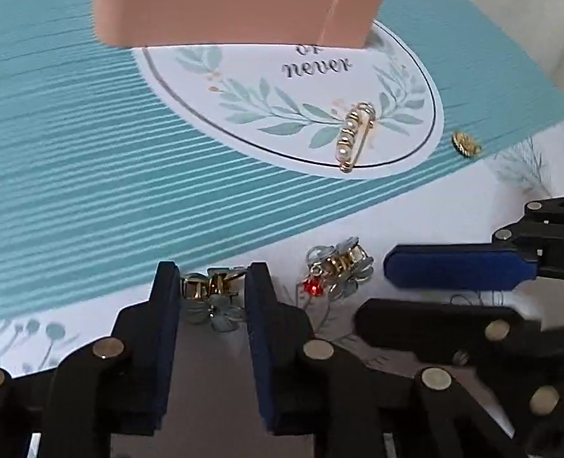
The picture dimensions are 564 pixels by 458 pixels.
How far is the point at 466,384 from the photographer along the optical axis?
14.4cm

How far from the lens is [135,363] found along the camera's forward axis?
77 millimetres

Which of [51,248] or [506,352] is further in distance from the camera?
[51,248]

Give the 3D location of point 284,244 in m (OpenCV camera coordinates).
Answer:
(0.001, 0.006, 0.153)

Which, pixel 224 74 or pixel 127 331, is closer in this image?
pixel 127 331

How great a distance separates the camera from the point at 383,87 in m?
0.230

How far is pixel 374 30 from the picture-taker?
27.5cm

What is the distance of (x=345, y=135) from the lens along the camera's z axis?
7.65 inches

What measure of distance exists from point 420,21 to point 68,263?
35.3 centimetres

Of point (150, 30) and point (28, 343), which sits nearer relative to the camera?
point (28, 343)

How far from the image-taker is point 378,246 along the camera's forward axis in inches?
6.52

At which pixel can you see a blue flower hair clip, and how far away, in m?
(211, 298), 0.128 m

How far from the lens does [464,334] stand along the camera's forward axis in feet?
0.347

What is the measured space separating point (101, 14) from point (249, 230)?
139mm

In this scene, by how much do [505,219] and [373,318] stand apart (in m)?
0.132

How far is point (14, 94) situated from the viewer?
0.148m

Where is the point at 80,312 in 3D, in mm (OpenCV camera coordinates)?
(-65, 30, 115)
